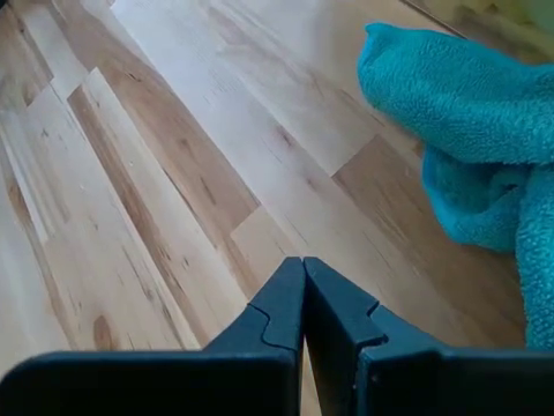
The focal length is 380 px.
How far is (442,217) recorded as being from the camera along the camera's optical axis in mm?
173

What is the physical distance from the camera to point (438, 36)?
0.182 metres

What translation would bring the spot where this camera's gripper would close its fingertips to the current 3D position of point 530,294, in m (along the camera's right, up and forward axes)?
(0.091, -0.015, 0.039)

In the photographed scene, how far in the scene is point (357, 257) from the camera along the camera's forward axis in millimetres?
214

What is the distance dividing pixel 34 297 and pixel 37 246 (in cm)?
4.4

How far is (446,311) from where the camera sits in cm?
19.0

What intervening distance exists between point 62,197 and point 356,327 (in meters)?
0.330

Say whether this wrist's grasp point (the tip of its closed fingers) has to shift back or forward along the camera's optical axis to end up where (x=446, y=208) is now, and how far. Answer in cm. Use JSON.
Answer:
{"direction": "forward", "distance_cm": 6.6}

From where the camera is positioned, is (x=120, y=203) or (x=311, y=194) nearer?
(x=311, y=194)

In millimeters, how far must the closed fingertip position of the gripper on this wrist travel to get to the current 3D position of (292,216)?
127

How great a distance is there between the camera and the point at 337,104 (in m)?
0.242

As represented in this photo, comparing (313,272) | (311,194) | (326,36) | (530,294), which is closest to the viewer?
(313,272)

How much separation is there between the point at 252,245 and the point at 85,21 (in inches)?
12.24

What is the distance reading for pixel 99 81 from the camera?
1.130ft

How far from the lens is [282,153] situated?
0.249 metres

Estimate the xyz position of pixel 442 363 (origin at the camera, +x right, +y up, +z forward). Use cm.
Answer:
(1.6, -1.5, 3.6)

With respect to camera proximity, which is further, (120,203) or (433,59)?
(120,203)

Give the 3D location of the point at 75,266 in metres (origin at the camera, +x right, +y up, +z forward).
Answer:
(-0.163, -0.047, 0.299)

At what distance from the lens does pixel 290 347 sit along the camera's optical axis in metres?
0.060

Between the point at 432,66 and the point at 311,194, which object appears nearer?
the point at 432,66

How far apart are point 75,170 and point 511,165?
1.066ft

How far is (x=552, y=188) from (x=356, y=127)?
0.377 ft

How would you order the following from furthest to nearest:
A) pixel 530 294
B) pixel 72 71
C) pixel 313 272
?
pixel 72 71, pixel 530 294, pixel 313 272

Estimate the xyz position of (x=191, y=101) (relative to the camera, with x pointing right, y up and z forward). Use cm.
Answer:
(-6.8, 8.4, 29.3)

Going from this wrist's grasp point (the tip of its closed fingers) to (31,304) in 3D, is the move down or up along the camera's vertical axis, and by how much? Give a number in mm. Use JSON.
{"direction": "down", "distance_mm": 62}

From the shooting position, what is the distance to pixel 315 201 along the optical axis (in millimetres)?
232
